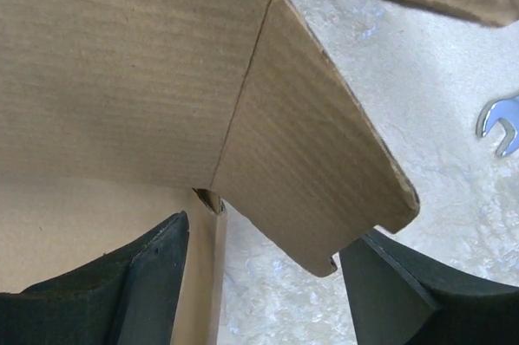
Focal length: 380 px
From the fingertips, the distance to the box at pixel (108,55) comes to 88 mm.
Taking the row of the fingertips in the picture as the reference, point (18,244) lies below it.
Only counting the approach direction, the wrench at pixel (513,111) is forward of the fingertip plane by 82 mm.
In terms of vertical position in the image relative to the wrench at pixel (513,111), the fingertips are further down.
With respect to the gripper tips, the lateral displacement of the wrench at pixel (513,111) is 147 mm right.
